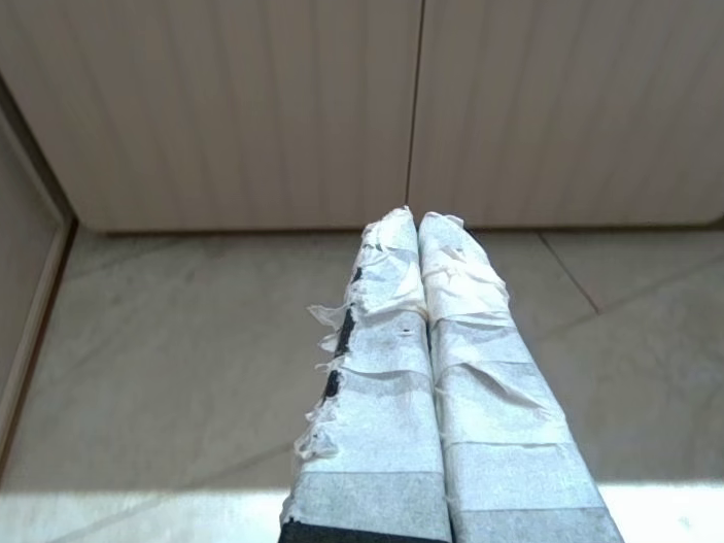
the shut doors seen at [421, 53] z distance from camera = 67.9 centimeters.
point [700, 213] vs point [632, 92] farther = Point [700, 213].
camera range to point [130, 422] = 79.8 centimeters.
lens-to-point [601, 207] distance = 88.8 centimeters.
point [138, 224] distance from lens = 89.9 centimeters.
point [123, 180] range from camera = 82.8 centimeters.
